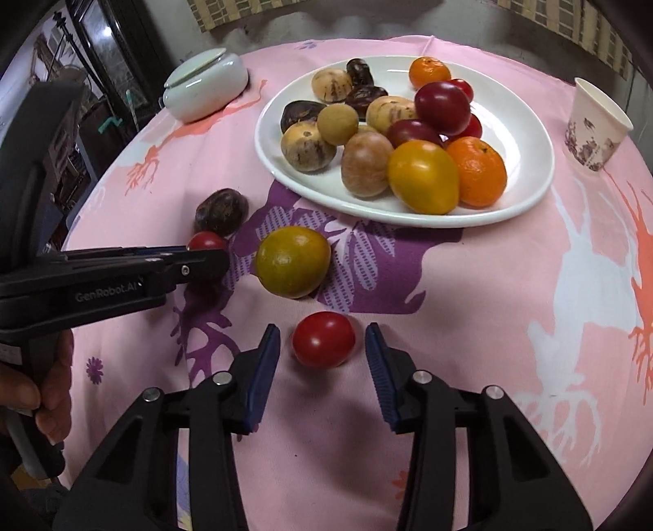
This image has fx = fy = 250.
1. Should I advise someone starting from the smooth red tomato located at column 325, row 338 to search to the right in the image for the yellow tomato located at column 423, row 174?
yes
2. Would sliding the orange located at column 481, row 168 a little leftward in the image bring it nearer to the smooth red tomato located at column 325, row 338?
yes
